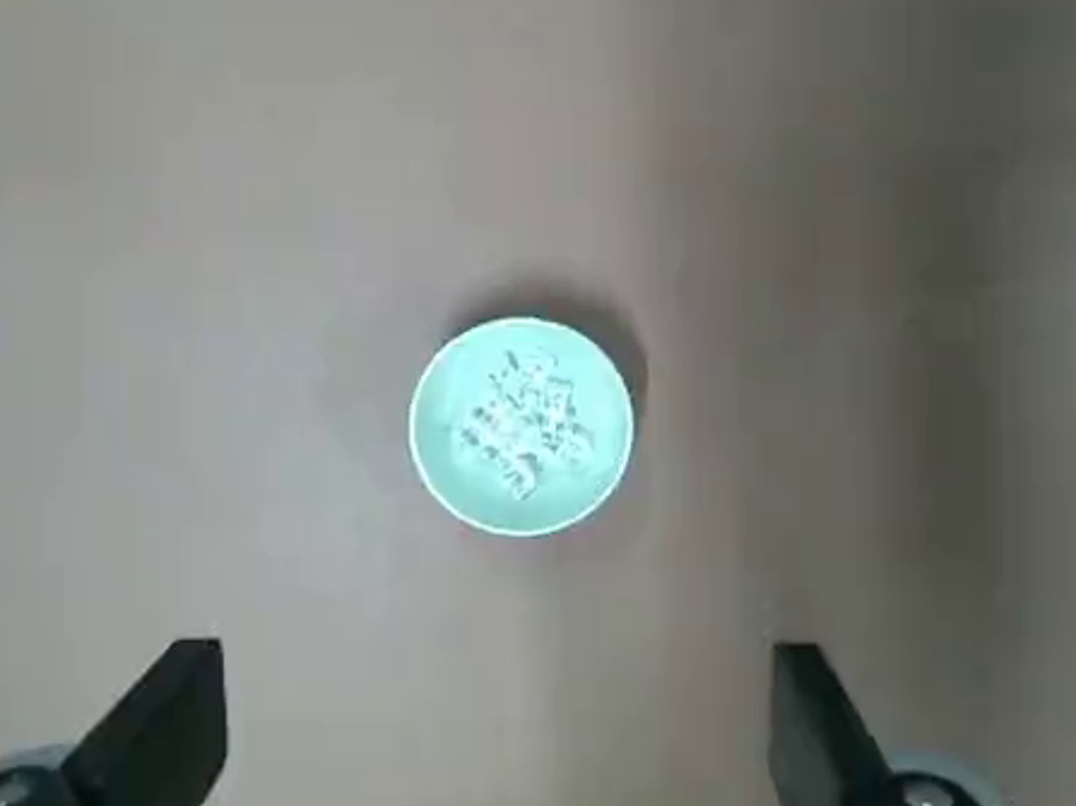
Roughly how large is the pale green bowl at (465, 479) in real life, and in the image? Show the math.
True size: about 13.7 cm
Edges: (410, 427), (634, 427)
Size in pixels = 634 - 410 = 224 px
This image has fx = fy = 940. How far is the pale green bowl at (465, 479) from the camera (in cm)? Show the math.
Distance = focal length * true size / size in pixels = 940 * 13.7 / 224 = 57.5 cm
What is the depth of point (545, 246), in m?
0.600
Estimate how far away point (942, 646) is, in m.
0.642
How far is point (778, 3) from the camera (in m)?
0.580
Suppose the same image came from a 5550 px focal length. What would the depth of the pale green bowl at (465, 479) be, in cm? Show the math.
Distance = focal length * true size / size in pixels = 5550 * 13.7 / 224 = 339.4 cm
